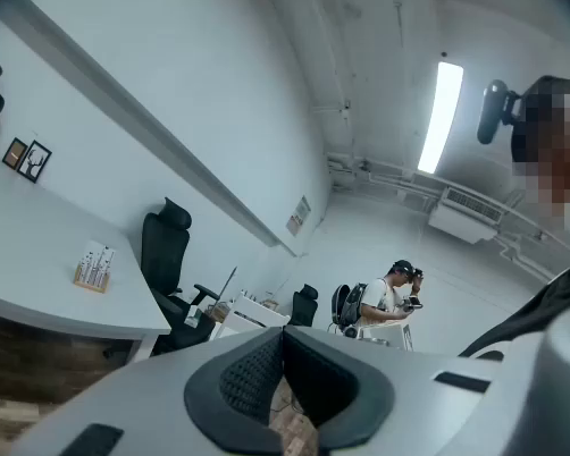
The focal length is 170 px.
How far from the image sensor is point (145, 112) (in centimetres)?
80.0

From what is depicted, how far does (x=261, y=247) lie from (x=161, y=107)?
1842mm

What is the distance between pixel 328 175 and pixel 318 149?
601mm

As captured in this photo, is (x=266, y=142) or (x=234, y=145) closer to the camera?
(x=234, y=145)

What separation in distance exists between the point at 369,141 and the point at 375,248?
5.186 feet

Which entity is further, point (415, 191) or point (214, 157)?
point (415, 191)

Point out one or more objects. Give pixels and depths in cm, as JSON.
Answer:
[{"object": "small notice", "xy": [299, 213], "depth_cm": 249.7}]

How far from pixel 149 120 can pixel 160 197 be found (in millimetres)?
554

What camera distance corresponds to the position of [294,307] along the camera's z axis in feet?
7.231

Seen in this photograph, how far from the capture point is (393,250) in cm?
239.4

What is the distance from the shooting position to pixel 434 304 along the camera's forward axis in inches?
72.23

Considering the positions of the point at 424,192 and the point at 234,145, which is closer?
the point at 234,145

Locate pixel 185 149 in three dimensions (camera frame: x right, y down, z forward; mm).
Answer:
(-697, -578, 1086)

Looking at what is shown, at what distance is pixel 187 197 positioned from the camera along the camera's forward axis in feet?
4.288

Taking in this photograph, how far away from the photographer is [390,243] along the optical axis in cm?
245.9

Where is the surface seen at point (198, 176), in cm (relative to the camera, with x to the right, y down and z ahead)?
(-71.2, -44.1, 132.3)

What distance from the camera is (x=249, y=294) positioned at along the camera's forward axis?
7.718ft

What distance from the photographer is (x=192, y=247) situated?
1460mm
